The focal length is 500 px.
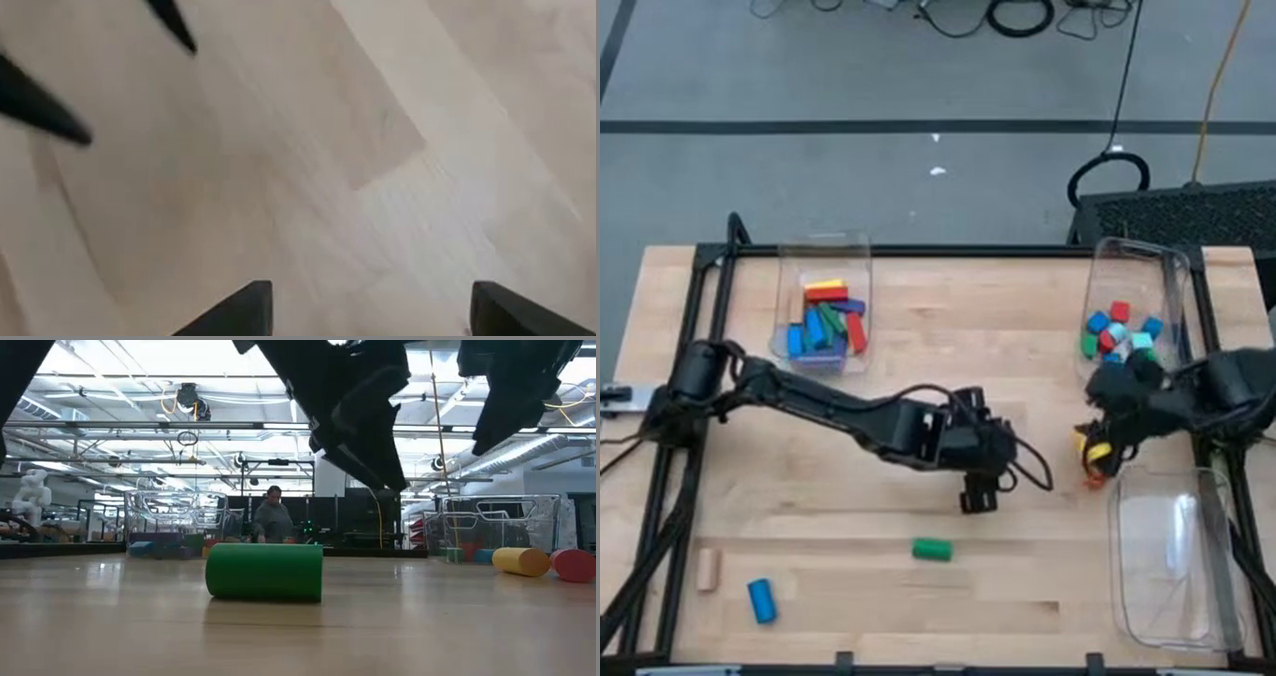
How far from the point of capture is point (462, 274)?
9.78 inches

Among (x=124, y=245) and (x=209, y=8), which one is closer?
(x=124, y=245)

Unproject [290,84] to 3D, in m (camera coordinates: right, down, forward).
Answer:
(-0.004, -0.048, 0.298)

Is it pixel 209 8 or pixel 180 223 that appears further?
pixel 209 8

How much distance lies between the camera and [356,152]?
278 millimetres

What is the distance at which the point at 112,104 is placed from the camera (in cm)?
31.0

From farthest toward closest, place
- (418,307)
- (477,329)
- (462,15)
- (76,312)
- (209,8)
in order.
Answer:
(209,8) → (462,15) → (76,312) → (418,307) → (477,329)

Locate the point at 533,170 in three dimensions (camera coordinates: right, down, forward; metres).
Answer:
(0.124, 0.002, 0.260)

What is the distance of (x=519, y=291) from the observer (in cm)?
24.2

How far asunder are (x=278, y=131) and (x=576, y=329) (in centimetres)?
22.5

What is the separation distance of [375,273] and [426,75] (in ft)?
0.381

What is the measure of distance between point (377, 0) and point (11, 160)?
9.30 inches

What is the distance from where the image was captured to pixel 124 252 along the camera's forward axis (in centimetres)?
27.9

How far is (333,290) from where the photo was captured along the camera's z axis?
25.5 cm

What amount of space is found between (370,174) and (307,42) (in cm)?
9.0

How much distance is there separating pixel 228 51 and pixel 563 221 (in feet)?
0.693

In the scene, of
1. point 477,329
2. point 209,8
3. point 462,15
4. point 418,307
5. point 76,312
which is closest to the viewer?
point 477,329

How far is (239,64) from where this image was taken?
30.7cm

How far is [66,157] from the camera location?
11.93 inches

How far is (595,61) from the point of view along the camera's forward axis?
275 mm

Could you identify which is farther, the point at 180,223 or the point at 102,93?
the point at 102,93

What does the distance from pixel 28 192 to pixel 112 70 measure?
0.286 feet

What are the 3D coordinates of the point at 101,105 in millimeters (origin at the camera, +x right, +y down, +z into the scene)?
(-117, -36, 311)
